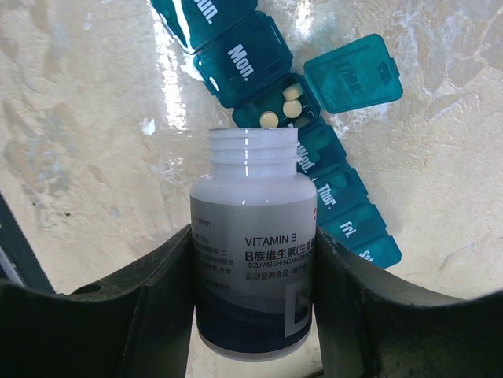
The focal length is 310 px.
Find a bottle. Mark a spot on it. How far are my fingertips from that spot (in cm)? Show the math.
Where the fingertips would meet: pixel (254, 231), depth ≈ 14.9 cm
Bottle: pixel (254, 208), depth ≈ 10.1 cm
Forward = object depth − fingertip depth = 10.1 − 14.9 = -4.8 cm
Right of the fingertips ≈ 0.0 cm
Down from the fingertips ≈ -1.3 cm
Total distance = √(forward² + right² + down²) = √((-4.8)² + 0.0² + (-1.3)²) = 5.0 cm
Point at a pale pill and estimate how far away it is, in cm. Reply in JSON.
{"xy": [294, 90], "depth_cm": 15.5}
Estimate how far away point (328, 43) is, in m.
0.155
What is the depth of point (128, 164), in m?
0.191
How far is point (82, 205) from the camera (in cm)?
20.6
